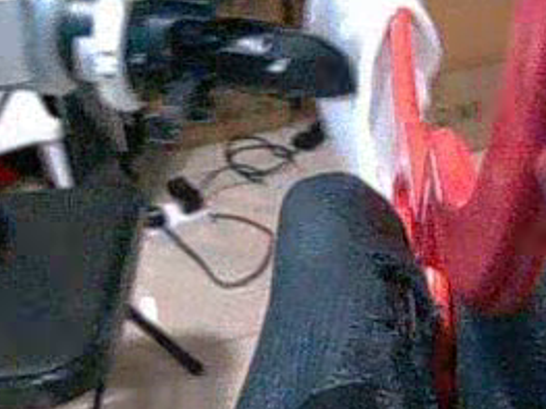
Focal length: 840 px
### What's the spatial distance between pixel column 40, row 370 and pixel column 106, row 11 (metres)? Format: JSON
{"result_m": 0.571}

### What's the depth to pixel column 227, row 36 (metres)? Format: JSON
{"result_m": 0.377}

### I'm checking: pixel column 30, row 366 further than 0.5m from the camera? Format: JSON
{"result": true}

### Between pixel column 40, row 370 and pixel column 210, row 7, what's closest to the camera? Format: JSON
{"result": "pixel column 210, row 7"}

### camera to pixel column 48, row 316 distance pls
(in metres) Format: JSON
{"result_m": 0.926}

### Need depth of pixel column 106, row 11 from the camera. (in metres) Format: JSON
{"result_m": 0.387}

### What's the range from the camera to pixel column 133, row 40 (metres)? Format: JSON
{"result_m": 0.387}

